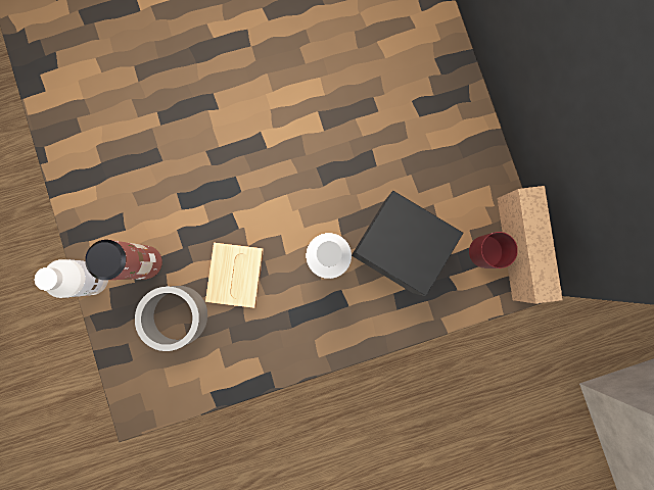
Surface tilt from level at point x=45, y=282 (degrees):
0 deg
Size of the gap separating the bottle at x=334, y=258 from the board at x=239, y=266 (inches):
3.0 inches
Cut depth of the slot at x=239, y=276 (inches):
0.2 inches
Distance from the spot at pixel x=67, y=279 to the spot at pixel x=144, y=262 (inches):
4.0 inches
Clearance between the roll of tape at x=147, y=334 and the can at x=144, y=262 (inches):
1.0 inches
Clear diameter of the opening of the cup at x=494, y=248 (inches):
2.0 inches
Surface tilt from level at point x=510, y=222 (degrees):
90 deg
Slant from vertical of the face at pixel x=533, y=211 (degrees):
90 deg
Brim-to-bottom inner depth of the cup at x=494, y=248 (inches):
2.1 inches
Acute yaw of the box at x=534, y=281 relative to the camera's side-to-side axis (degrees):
83 deg
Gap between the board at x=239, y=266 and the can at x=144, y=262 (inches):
3.1 inches
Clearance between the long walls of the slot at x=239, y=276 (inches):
0.9 inches
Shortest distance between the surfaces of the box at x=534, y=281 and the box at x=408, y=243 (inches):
3.6 inches
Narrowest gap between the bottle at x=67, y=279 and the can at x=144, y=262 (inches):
1.4 inches
